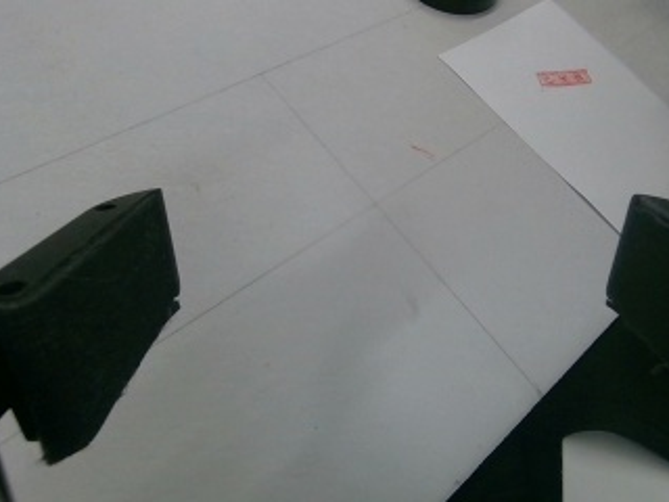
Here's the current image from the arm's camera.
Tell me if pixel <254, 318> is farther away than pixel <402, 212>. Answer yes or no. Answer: No.
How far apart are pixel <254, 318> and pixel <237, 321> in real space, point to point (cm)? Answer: 0.6
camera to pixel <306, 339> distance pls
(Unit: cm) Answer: 17.6
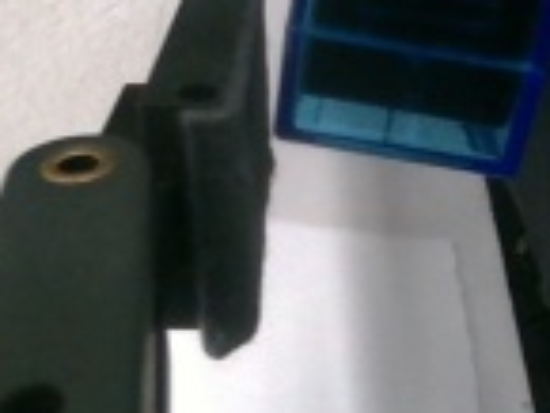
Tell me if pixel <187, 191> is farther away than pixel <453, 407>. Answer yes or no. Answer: No.
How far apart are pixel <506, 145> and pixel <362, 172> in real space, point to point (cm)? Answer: 16.3
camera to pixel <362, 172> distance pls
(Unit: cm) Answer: 25.6
